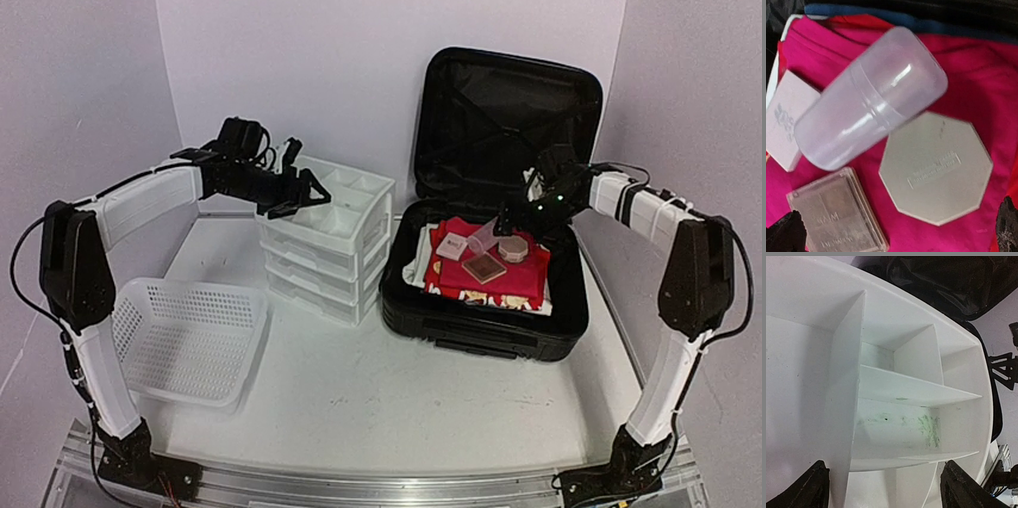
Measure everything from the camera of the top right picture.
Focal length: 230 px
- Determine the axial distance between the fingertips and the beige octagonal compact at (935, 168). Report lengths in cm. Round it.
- approx. 4 cm
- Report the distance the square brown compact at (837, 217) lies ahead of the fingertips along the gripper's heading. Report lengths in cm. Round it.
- approx. 4 cm
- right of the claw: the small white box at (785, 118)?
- nope
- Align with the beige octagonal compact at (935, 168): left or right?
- right
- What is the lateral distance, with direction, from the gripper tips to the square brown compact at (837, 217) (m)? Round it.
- left: 0.04 m
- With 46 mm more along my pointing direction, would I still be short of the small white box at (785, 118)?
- yep
